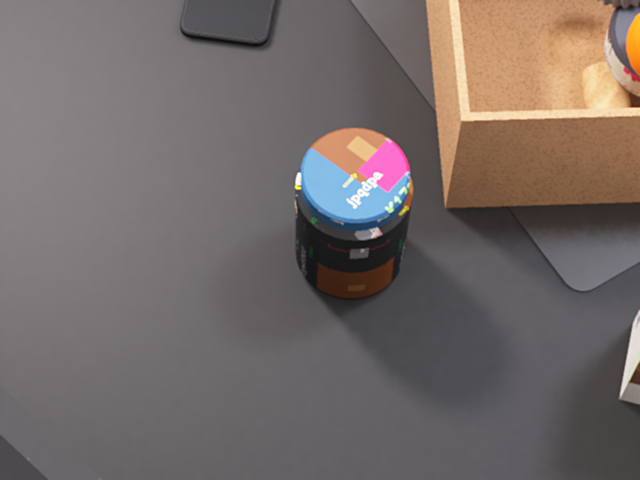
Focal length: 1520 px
depth check: the spot at pixel column 428, row 35 beyond the jar at column 352, row 213?
yes

How far does the spot at pixel column 518, row 43 lie from the point of view of this shot? Report lengths in millimetres.
1173 mm

Along the viewing direction, how far away is the spot at pixel column 356, row 299? Report lengths in millimetres.
1069 mm

Kindly provide the distance between the jar at column 352, row 213 and the spot at pixel column 597, row 77. Report lengths in millimetres.
258 mm

please estimate depth for the spot at pixel column 597, row 77
Report lengths in millimetres.
1123 mm

